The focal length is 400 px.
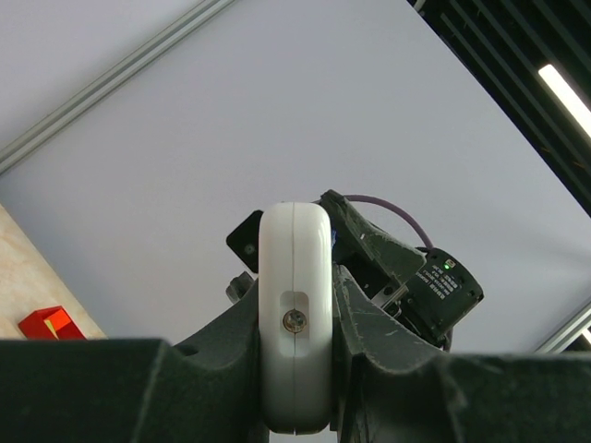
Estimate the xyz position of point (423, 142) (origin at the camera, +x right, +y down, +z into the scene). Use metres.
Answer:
(0.279, -0.172, 0.862)

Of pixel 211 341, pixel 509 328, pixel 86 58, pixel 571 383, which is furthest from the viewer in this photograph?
pixel 509 328

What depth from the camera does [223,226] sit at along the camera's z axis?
843mm

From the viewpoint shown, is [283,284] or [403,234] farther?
[403,234]

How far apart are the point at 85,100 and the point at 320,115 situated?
0.491 meters

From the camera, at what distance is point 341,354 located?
3.54 inches

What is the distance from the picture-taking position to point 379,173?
0.857 m

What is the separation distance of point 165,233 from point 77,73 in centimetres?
35.2

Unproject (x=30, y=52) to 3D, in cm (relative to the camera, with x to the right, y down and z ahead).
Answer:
(-43.4, -27.8, 65.9)

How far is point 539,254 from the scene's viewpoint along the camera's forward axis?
2.804 ft

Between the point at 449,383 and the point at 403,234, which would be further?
the point at 403,234

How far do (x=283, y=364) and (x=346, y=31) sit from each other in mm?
910

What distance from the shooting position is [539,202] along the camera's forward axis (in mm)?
859

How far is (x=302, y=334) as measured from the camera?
90 mm

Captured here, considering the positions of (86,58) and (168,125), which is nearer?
(86,58)

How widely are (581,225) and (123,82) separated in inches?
41.11

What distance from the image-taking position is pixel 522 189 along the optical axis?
86.0 centimetres

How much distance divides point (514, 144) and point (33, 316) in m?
0.961

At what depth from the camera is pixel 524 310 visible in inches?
33.42

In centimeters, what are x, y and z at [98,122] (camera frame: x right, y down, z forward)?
(-41.7, -21.0, 85.0)

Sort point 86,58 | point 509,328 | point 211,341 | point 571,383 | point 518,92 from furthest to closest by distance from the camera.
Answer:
point 518,92 → point 509,328 → point 86,58 → point 211,341 → point 571,383

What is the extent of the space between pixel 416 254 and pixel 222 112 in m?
0.715

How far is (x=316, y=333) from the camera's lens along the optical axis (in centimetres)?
9.0
